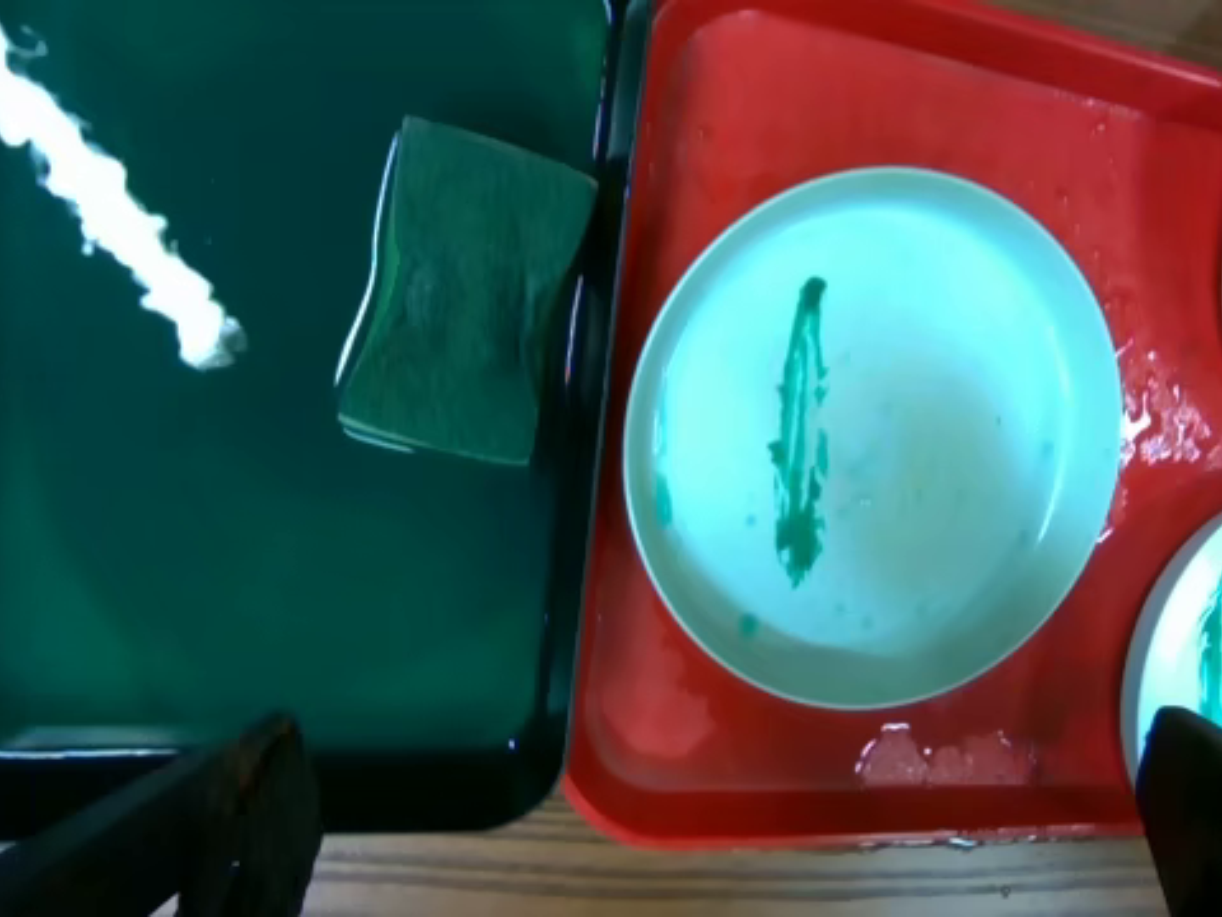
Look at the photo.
### Which side of the image centre is crowded by the plate seen at x=871, y=411, right or left?
Right.

### Two boxes are each made to snugly fit one item, the plate seen at x=871, y=411 or the sponge. Which box is made for the sponge, the smaller box or the bigger box?
The smaller box.

### Would the claim that the sponge is smaller than the plate seen at x=871, y=411 be incorrect for the real objects?
No.

